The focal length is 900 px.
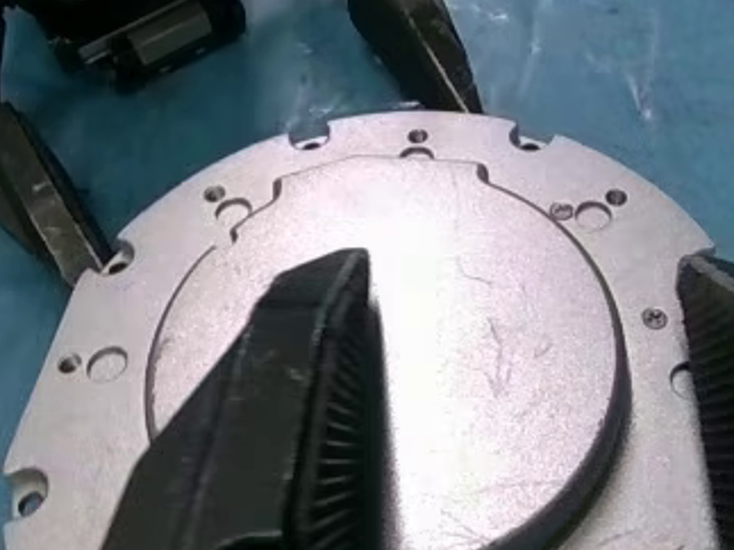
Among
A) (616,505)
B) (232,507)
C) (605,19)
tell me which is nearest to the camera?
(232,507)

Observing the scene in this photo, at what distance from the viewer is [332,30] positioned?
221 millimetres

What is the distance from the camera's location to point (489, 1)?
0.222m

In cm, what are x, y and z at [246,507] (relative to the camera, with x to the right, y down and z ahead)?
(-0.8, 1.6, 6.3)

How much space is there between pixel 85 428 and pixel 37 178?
7.7 cm

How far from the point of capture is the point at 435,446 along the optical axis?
0.302 ft

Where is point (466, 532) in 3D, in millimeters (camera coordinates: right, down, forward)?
(9, 24, 85)

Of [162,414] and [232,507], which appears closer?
[232,507]

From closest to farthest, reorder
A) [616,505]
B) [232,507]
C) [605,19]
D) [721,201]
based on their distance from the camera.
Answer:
1. [232,507]
2. [616,505]
3. [721,201]
4. [605,19]

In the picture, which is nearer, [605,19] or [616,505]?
[616,505]

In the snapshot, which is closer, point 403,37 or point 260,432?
point 260,432

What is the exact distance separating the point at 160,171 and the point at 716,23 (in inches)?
5.32

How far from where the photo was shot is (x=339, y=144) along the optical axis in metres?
0.126

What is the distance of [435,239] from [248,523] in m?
0.053

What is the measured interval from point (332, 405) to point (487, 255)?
0.036 metres

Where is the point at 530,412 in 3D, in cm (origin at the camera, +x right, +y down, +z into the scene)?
(1.7, 1.4, 9.3)

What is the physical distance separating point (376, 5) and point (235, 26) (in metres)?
0.046

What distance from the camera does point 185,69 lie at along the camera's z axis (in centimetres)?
21.8

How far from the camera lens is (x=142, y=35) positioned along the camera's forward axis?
20.4 cm

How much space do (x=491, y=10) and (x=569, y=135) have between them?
0.049 meters

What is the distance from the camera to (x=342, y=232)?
0.111 m

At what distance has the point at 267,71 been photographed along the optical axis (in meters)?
0.215

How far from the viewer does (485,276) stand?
0.342 feet
